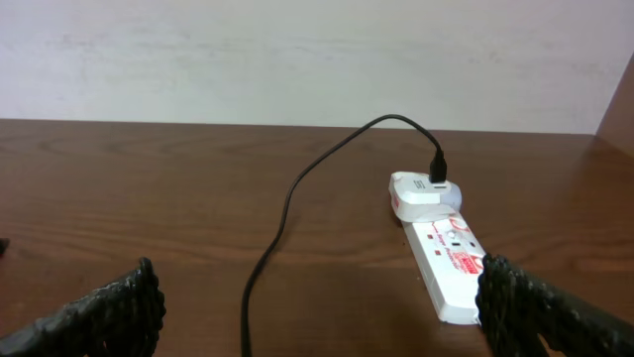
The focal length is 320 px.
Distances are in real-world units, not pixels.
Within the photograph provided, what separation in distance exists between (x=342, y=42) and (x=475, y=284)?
16.95 inches

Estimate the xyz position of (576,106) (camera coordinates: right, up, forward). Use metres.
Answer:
(0.491, 0.132, 0.596)

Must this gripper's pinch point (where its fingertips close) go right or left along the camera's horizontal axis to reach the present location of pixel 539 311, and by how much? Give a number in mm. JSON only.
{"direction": "right", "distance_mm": 49}

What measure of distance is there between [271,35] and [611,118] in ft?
2.065

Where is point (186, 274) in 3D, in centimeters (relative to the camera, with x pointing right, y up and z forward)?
(-12.3, -9.4, 30.9)

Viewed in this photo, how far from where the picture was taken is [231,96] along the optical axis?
0.591 m

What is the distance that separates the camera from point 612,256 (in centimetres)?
33.3

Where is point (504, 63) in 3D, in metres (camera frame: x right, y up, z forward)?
(0.335, 0.199, 0.560)

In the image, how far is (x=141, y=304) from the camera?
86 mm

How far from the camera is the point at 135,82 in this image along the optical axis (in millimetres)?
575

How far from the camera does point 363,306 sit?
0.910 feet

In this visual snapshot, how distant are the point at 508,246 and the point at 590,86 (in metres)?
0.443

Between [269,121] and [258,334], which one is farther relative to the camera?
[269,121]

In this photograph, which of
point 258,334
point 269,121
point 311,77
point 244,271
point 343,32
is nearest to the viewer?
point 258,334

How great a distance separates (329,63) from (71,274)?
0.467 metres

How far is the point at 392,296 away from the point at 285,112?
0.414 m

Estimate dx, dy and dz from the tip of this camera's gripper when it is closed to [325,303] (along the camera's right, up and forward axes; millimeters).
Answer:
(10, -76, 186)

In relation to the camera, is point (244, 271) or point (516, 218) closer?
point (244, 271)

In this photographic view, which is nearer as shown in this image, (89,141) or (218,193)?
(218,193)

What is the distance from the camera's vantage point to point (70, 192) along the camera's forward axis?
426 mm

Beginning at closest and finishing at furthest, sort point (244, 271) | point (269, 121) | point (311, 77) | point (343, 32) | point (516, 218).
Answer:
point (244, 271)
point (516, 218)
point (343, 32)
point (311, 77)
point (269, 121)

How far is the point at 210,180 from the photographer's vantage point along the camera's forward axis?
1.483 feet

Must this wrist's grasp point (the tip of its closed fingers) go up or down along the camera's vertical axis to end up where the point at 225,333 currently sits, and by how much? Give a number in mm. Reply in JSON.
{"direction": "down", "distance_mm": 91}

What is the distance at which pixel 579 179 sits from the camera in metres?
0.462

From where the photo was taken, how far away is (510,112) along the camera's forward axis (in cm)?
60.4

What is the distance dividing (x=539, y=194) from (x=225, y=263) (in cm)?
41.1

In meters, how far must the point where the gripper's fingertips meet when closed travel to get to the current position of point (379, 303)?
0.209
